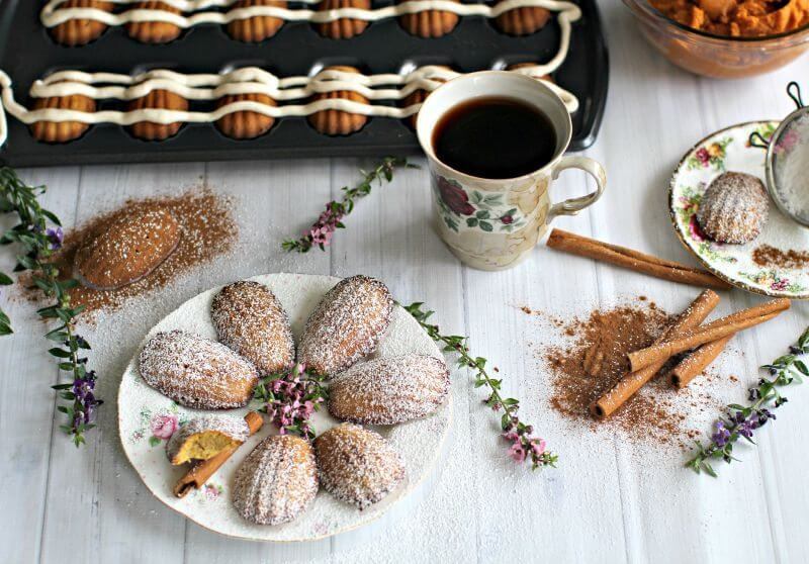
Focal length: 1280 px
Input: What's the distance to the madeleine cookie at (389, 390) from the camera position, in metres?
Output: The camera is 0.751m from the madeleine cookie at (389, 390).
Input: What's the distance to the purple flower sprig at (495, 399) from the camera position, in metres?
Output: The camera is 0.789m from the purple flower sprig at (495, 399).
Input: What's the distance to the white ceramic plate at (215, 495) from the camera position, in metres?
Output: The camera is 0.735m from the white ceramic plate at (215, 495).
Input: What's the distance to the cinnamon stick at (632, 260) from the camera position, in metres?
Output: The camera is 0.838m from the cinnamon stick at (632, 260).
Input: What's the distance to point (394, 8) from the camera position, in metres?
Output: The camera is 0.923m from point (394, 8).
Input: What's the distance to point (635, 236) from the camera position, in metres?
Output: The camera is 0.859m from point (635, 236).
